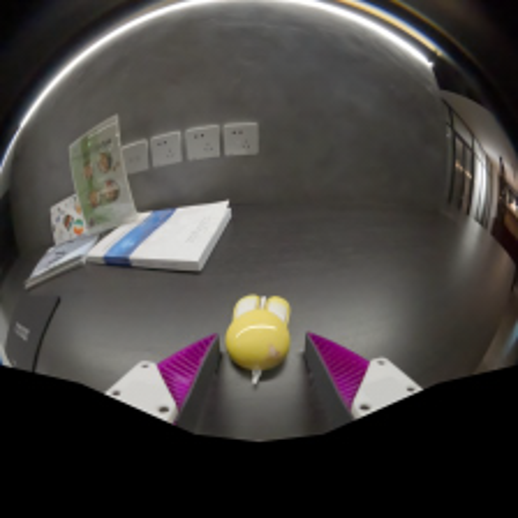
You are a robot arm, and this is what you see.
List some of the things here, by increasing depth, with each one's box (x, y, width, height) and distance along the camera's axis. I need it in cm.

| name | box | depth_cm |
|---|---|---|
| yellow computer mouse | [227, 294, 64, 90] | 16.4 |
| white booklet | [88, 201, 143, 70] | 34.9 |
| white wall socket | [123, 141, 27, 32] | 43.2 |
| white wall socket | [150, 132, 33, 34] | 44.3 |
| white wall socket | [185, 125, 35, 35] | 45.1 |
| white wall socket | [224, 123, 35, 32] | 46.2 |

